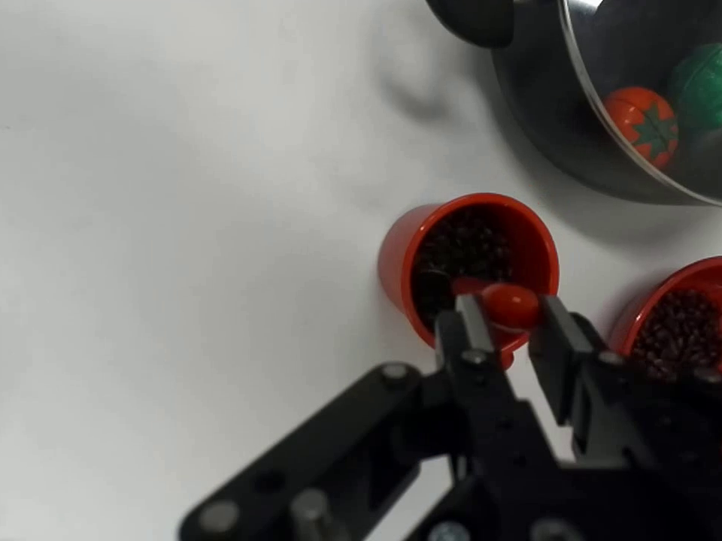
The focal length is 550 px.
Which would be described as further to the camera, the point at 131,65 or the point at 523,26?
the point at 131,65

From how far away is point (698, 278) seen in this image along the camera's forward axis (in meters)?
0.38

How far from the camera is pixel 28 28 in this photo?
1.024ft

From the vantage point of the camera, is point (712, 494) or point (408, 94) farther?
point (408, 94)

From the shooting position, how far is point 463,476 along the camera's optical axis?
4.20 inches

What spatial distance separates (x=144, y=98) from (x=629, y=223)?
1.112 ft

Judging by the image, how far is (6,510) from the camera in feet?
1.14

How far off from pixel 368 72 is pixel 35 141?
19.4 cm

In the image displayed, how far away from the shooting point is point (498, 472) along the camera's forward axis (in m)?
0.09

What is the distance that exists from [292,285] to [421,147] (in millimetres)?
124

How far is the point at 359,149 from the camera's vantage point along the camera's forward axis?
355 mm

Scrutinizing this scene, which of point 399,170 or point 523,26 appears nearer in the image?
point 523,26

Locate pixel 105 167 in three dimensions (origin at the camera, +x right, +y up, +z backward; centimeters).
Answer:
(-14.5, 5.9, -32.9)

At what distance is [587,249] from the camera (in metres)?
0.40

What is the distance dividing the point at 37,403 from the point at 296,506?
12.34 inches

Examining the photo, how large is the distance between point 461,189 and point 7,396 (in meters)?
0.30

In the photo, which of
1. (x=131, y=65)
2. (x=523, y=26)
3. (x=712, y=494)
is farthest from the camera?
(x=131, y=65)

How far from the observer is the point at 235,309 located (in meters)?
0.35

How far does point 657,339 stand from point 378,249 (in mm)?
231

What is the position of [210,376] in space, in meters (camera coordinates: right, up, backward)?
(-0.094, -0.067, -0.357)

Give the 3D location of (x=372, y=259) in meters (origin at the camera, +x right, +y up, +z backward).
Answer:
(0.008, 0.007, -0.366)

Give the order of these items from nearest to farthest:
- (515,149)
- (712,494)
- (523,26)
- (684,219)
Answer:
(712,494), (523,26), (515,149), (684,219)

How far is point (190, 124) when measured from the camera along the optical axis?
13.14 inches
